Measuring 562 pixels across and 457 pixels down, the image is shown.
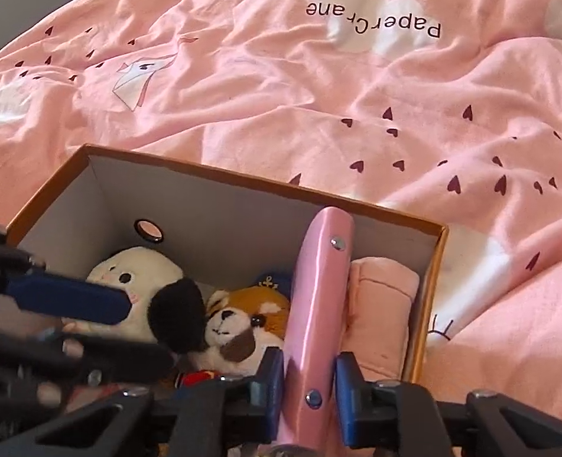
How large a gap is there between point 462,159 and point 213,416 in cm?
30.3

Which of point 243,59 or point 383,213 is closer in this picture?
point 383,213

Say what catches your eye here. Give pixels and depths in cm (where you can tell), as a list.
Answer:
- plush toys (231, 326): 23.3 cm
- orange box (429, 297)
- pink case (317, 308): 13.9 cm

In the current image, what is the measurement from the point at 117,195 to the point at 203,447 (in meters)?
0.238

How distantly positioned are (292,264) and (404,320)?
82mm

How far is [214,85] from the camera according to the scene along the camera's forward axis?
1.397 feet

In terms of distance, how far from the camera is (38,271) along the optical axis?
0.498ft

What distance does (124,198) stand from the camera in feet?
0.911

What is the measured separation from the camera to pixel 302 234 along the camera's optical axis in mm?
239

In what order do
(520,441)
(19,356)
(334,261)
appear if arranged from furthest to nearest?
(334,261) → (19,356) → (520,441)

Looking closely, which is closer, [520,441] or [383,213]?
[520,441]

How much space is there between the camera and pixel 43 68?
1.685 feet

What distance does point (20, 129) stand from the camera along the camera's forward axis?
38.3 centimetres

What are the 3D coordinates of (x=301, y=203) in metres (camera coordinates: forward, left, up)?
(0.226, -0.010, 0.013)

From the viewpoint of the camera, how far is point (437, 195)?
288 millimetres

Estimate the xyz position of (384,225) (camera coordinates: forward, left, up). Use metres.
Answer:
(0.213, -0.050, 0.002)

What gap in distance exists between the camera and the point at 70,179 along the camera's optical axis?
0.256 meters

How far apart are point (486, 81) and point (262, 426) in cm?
43.0
